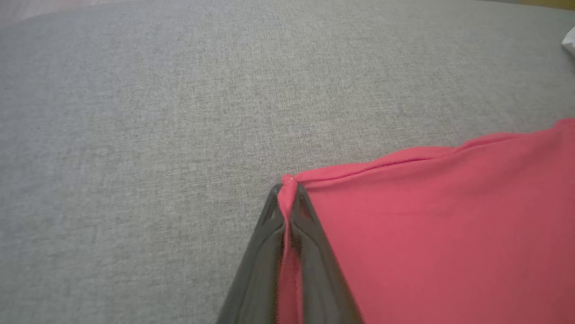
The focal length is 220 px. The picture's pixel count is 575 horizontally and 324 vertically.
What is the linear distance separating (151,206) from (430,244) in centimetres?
12.3

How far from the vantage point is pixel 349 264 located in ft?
0.295

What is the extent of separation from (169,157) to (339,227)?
8.6 cm

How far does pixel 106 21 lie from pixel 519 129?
28.6cm

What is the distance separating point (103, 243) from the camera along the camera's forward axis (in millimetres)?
89

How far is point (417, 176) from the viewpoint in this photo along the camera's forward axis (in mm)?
106

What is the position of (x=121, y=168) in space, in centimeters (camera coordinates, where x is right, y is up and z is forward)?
(-7.9, 0.1, 10.3)

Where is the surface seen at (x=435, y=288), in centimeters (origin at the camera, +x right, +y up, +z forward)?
(6.0, -4.7, 8.6)

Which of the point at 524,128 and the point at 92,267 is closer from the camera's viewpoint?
the point at 92,267

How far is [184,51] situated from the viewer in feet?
0.454

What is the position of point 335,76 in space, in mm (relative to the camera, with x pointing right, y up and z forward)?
(29, 58, 131)

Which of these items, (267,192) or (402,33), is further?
(402,33)

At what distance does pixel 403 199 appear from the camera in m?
0.102

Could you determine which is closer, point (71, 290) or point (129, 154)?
point (71, 290)

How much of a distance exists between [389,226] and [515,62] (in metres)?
0.169

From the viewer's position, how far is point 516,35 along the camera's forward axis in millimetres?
168

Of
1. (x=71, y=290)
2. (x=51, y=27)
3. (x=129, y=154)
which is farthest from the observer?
(x=51, y=27)

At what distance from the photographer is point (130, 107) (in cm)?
11.8

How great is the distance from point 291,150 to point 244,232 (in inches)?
1.75

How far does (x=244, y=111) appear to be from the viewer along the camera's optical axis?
11.8cm

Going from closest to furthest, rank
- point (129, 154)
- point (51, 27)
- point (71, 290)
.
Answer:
point (71, 290) → point (129, 154) → point (51, 27)

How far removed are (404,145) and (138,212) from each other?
0.429 ft

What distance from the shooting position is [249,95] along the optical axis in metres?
0.123
